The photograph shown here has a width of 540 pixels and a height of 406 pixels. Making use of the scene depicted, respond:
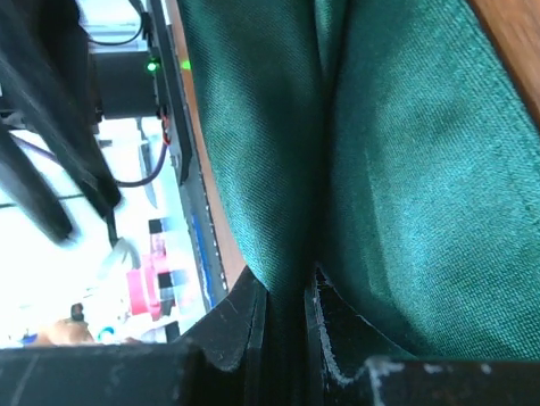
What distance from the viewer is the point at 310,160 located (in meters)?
0.127

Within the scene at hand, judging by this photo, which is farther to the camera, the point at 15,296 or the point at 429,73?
the point at 15,296

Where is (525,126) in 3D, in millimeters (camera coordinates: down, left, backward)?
(-12, -39, -66)

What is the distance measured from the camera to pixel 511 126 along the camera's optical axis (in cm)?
6.8

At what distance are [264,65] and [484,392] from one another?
106 millimetres

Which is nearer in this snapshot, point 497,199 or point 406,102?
point 497,199

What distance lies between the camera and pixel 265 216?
12.3 cm

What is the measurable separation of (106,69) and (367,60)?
0.359 meters

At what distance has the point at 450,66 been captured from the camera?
0.079 metres

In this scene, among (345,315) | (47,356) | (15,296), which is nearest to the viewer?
(47,356)

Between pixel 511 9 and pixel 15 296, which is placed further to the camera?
pixel 15 296

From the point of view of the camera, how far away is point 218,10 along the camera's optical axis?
124mm

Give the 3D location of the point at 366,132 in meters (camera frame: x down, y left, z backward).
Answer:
(-0.018, -0.024, -0.111)

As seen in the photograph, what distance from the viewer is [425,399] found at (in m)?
0.031

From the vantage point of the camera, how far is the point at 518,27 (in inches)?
2.54

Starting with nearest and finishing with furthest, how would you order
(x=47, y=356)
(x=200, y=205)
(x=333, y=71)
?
(x=47, y=356), (x=333, y=71), (x=200, y=205)

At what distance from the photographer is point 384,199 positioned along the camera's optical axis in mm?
107

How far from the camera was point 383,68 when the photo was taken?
10.0 centimetres

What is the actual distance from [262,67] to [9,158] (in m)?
0.067

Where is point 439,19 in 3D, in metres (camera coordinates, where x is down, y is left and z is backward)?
(-0.033, -0.031, -0.080)

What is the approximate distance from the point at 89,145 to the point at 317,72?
66mm

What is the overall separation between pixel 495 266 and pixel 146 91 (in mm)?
400

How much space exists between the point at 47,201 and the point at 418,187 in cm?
7.2
